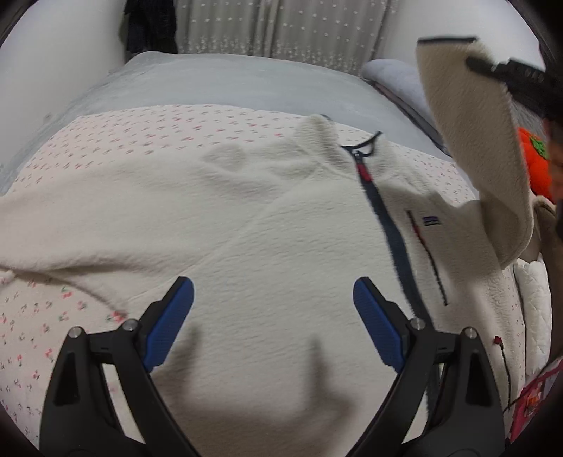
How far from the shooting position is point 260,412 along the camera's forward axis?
0.111 meters

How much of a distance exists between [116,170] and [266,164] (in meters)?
0.195

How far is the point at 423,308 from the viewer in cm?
18.0

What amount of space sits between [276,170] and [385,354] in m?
0.231

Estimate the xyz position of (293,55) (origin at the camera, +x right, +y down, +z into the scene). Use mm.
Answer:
(193, -1633, 1575)

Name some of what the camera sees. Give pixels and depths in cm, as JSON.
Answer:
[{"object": "fleece jacket", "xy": [246, 229], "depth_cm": 20.2}, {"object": "floral-print sheet", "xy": [140, 133], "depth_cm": 30.6}]

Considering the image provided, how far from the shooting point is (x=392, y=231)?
24.6cm

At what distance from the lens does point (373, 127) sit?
521 millimetres

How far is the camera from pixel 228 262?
0.178 meters

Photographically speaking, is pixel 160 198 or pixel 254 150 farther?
pixel 254 150

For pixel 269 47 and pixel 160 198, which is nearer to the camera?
pixel 160 198

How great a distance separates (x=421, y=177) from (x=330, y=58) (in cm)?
201.2

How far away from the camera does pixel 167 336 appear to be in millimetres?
77

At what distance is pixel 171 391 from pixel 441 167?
749mm

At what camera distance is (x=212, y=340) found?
13.8 cm

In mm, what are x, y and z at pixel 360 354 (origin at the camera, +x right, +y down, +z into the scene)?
(72, 105, 146)

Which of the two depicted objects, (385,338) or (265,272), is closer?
(385,338)

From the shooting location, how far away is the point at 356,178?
29.4 centimetres
